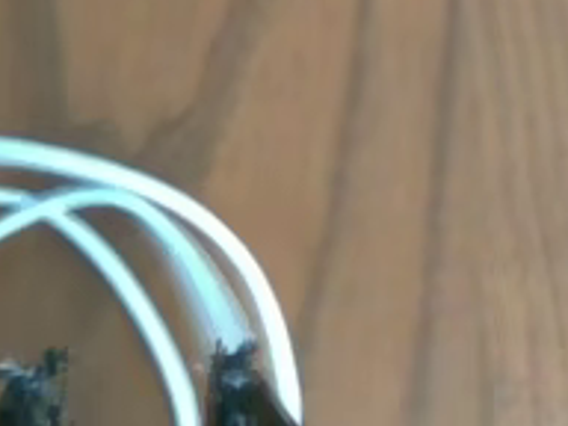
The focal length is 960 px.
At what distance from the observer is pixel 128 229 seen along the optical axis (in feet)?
0.614

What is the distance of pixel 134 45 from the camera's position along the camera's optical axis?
19.9 centimetres

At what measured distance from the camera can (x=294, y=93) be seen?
198mm

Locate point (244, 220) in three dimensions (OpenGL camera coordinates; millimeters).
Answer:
(-8, -1, -190)

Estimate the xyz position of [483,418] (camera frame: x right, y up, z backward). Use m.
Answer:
(0.034, -0.036, -0.183)

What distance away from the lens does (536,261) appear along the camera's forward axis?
7.54 inches

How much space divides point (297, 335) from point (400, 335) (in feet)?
0.062

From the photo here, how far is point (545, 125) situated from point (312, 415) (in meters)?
0.073

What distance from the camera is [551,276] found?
0.191m

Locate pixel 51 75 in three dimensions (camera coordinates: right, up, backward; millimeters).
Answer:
(-49, 29, -196)

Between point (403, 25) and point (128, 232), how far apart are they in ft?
0.234

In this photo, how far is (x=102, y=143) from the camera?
192mm

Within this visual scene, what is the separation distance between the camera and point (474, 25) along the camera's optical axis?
204 mm

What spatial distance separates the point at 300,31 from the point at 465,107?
1.43 inches

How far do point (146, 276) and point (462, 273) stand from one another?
0.195 feet

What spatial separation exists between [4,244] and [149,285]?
3.0cm

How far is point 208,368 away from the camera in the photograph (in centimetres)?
18.0

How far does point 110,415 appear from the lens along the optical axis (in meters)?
0.179
